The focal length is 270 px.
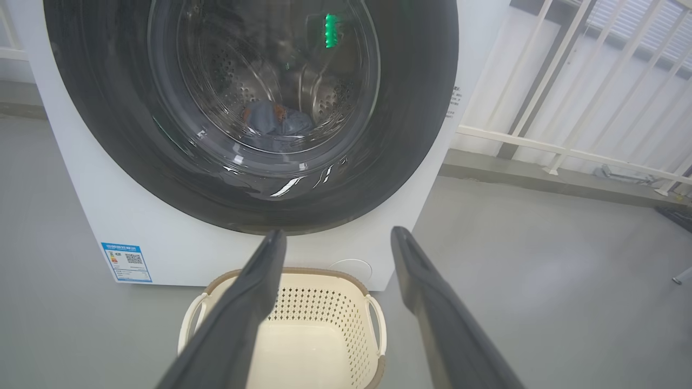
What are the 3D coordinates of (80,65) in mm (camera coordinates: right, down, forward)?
(-275, -128, 258)

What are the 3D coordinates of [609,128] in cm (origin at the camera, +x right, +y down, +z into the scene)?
(141.5, -32.2, 135.2)

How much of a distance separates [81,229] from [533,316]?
114.4 centimetres

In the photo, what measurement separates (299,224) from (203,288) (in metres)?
0.312

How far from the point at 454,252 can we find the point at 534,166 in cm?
104.5

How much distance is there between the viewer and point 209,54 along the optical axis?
0.371 metres

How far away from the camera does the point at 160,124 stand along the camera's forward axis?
0.345 m

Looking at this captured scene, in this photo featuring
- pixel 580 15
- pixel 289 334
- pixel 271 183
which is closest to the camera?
pixel 271 183

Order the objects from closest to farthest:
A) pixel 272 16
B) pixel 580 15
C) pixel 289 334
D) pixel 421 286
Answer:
pixel 421 286 < pixel 272 16 < pixel 289 334 < pixel 580 15

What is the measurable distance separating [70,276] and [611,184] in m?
2.309

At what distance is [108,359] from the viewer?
42.0 centimetres

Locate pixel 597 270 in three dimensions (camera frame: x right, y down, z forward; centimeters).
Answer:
(87.1, 28.3, 87.8)

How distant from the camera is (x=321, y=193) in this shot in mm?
407

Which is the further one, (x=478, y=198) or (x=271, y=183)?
(x=478, y=198)

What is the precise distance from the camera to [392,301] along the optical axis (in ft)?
2.035

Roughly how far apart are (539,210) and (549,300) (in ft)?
1.898

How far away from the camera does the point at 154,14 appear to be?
11.21 inches

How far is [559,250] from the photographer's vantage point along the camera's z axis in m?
0.933

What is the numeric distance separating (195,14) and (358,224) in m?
0.398

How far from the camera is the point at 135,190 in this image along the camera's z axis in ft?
1.297

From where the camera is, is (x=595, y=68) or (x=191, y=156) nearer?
(x=191, y=156)

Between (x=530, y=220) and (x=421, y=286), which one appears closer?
(x=421, y=286)

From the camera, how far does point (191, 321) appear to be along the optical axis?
1.185 feet
